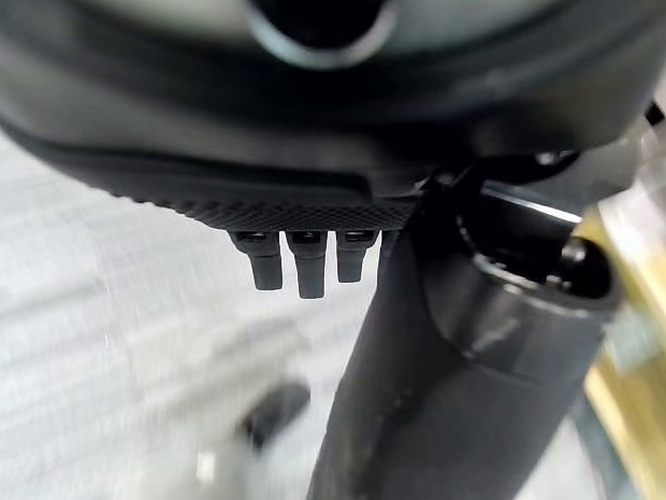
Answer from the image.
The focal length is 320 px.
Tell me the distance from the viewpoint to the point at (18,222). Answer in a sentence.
Its depth is about 24.1 inches.
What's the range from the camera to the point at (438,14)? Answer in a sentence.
I'd say 1.5 inches.
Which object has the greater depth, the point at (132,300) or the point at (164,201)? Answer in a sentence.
The point at (132,300) sits farther back.
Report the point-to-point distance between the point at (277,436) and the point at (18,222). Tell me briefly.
23.6 inches
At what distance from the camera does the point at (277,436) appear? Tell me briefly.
Estimated at 21.9 inches.
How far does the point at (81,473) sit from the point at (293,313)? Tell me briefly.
approx 16.0 inches
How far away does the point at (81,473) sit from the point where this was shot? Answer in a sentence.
It's about 19.8 inches away.
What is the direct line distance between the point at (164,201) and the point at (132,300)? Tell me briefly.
Somewhere around 24.3 inches.
